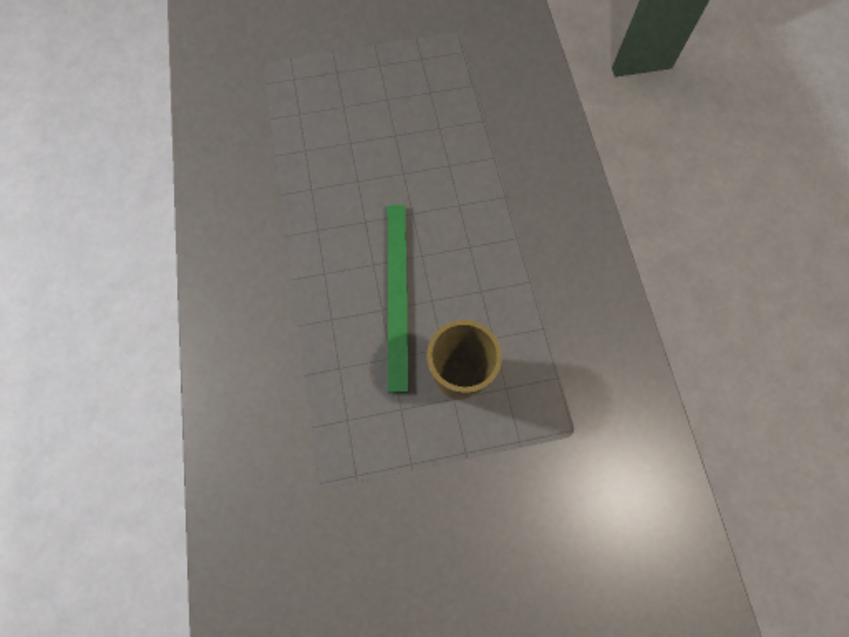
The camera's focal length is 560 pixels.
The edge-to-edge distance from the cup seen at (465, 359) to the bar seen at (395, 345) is 3.0 cm.
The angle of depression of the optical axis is 70 degrees.
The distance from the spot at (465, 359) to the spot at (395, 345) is 7.8 cm.
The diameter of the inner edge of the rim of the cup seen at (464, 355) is 6.1 cm.
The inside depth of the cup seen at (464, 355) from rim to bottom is 8.9 cm.
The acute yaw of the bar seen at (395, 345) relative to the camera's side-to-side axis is 89 degrees.
